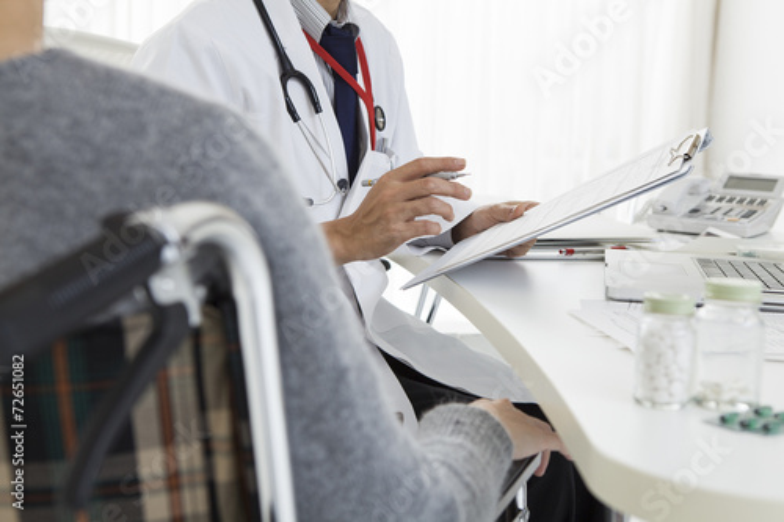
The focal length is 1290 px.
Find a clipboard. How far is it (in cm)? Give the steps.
Position in the image: (576, 204)
Endpoints: (403, 286), (711, 141)
Apparent size = √((711 − 403)² + (286 − 141)²) = 340 px
Real size ≈ 31.5 cm
Distance from the camera = focal length × real size ÷ apparent size = 1290 × 31.5 ÷ 340 = 119.5 cm
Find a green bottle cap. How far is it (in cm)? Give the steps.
Position in the image: (733, 290)
Endpoints: (706, 287), (761, 292)
Apparent size = √((761 − 706)² + (292 − 287)²) = 55 px
Real size ≈ 3.8 cm
Distance from the camera = focal length × real size ÷ apparent size = 1290 × 3.8 ÷ 55 = 89.1 cm
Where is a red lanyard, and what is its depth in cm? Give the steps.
Position in the image: (352, 80)
Endpoints: (303, 32), (375, 148)
Apparent size = √((375 − 303)² + (148 − 32)²) = 137 px
Real size ≈ 16.3 cm
Distance from the camera = focal length × real size ÷ apparent size = 1290 × 16.3 ÷ 137 = 153.5 cm
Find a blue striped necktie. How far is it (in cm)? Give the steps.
Position in the image: (344, 91)
Endpoints: (337, 27), (353, 181)
Apparent size = √((353 − 337)² + (181 − 27)²) = 155 px
Real size ≈ 18.4 cm
Distance from the camera = focal length × real size ÷ apparent size = 1290 × 18.4 ÷ 155 = 153.1 cm
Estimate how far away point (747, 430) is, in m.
0.864
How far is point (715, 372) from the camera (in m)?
0.909
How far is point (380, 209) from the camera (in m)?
1.278
